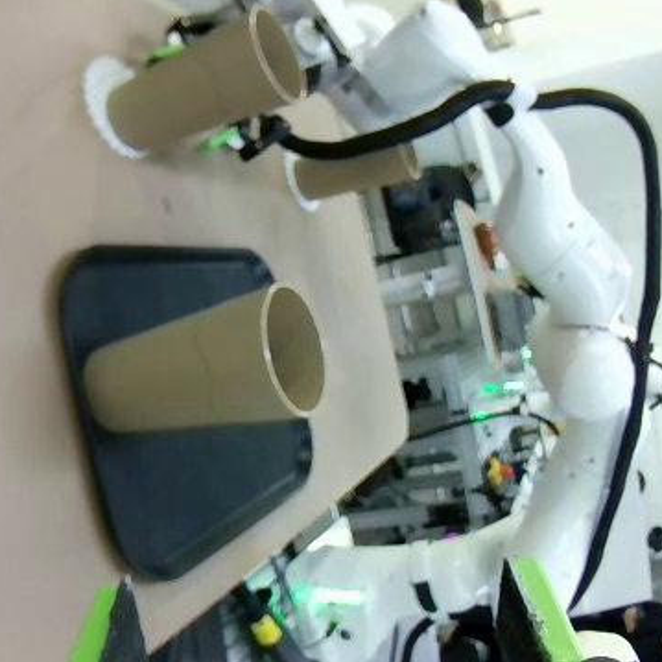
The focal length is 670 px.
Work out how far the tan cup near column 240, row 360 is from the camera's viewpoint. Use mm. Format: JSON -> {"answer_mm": 392}
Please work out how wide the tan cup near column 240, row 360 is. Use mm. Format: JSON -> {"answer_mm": 72}
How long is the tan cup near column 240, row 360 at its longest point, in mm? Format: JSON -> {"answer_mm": 167}
